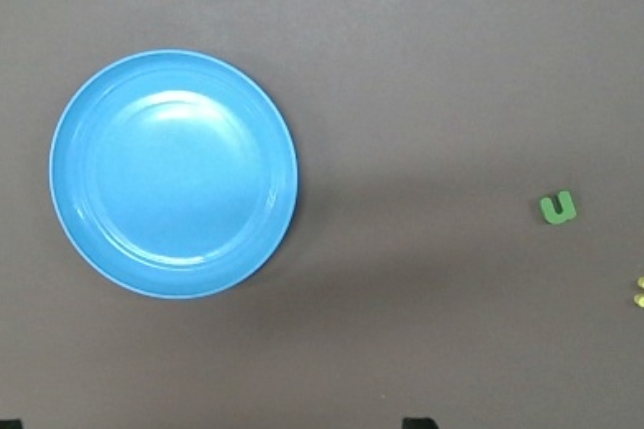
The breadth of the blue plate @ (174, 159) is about 19.9 centimetres.
